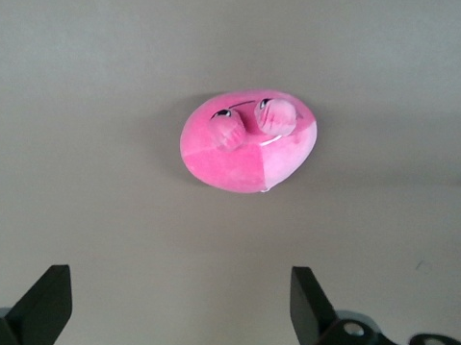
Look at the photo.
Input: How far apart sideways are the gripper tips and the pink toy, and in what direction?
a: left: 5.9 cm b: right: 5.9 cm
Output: b
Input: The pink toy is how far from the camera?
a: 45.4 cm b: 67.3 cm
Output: a
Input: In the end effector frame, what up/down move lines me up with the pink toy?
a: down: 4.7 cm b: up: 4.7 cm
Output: b
